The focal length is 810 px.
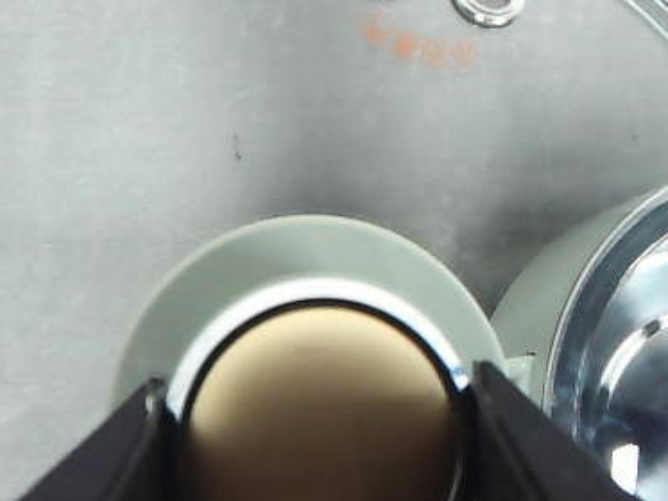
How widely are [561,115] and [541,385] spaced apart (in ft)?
0.712

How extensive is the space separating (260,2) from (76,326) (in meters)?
0.212

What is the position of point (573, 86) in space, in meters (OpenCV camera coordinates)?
(0.139, -0.095, 0.467)

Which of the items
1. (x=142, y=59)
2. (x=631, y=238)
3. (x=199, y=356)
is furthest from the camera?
(x=142, y=59)

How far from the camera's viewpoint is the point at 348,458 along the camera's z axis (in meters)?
0.111

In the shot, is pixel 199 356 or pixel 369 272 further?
pixel 369 272

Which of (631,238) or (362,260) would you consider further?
(631,238)

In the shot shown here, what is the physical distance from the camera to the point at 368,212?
1.489 ft

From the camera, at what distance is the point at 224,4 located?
47.3cm

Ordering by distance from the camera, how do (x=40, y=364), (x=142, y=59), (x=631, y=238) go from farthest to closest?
(x=142, y=59) > (x=40, y=364) > (x=631, y=238)

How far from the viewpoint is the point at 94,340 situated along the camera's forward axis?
0.439 meters

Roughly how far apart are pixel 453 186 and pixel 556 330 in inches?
6.87

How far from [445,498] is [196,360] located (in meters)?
0.038

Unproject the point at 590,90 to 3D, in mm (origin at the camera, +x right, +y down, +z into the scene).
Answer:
(148, -93, 466)

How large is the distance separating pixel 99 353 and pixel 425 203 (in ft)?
0.639

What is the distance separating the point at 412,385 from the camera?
0.113 meters

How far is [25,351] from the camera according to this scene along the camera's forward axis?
43.7 cm

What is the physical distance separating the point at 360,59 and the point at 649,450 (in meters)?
0.252

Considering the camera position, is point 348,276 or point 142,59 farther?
point 142,59

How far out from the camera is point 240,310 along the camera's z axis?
0.115 meters

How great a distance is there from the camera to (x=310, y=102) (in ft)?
1.504

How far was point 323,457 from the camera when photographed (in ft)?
0.365

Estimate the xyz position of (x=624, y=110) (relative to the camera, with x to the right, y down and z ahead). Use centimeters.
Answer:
(16.6, -8.1, 46.3)
